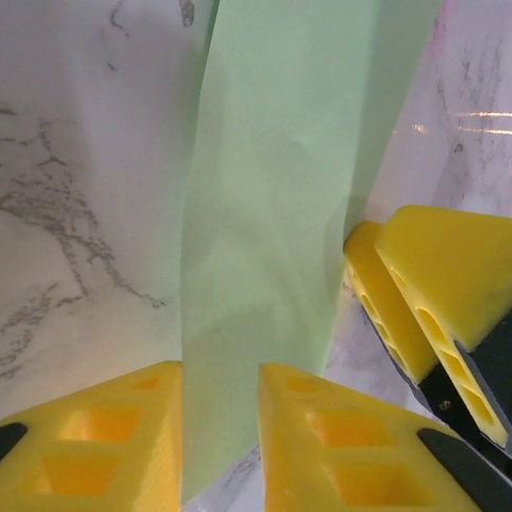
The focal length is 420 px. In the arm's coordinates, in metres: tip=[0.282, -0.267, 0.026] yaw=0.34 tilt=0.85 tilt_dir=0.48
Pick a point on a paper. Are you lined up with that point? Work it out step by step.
Paper: pixel (284, 192)
Spot straight below the gripper: (176, 355)
Gap right in the picture ≈ 0.042 m
Gap up in the picture ≈ 0.034 m
Picture right, in the arm's axes = (cos(yaw), sin(yaw)) = (cos(0.34), sin(0.34)) = (0.943, 0.333)
Picture up, in the arm's axes = (-sin(yaw), cos(yaw)) = (-0.333, 0.943)
Move = gap right * picture right + gap up * picture up = 0.042 * (0.943, 0.333) + 0.034 * (-0.333, 0.943) = (0.028, 0.046) m
Target = tip + move = (0.282, -0.267) + (0.028, 0.046) = (0.310, -0.221) m
Distance to move = sqrt(0.028^2 + 0.046^2) = 0.054 m
Lined up (within 0.02 m)? 0.054 >= 0.02, so no
